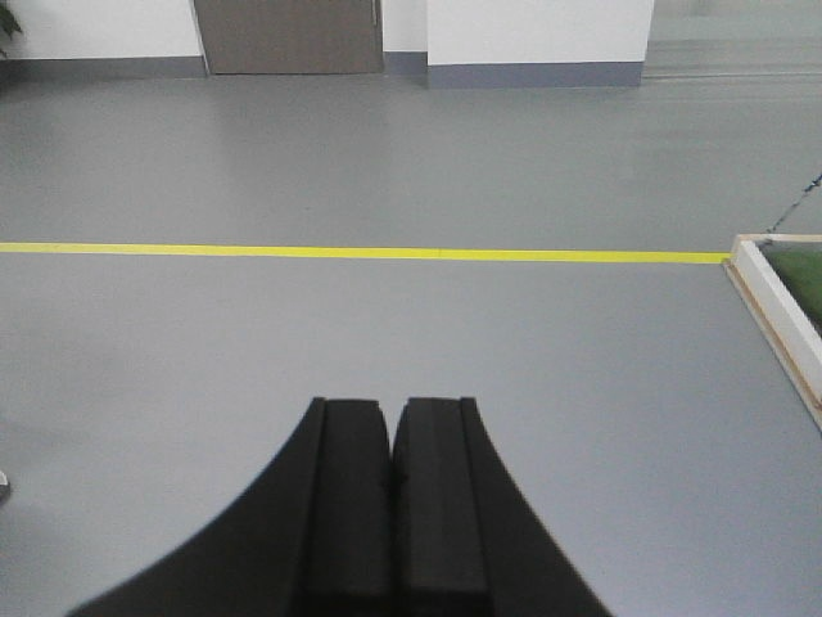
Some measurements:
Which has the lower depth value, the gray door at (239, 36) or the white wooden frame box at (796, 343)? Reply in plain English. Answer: I'd say the white wooden frame box.
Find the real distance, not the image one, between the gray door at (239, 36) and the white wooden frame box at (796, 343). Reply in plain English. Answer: Close to 110.4 inches.
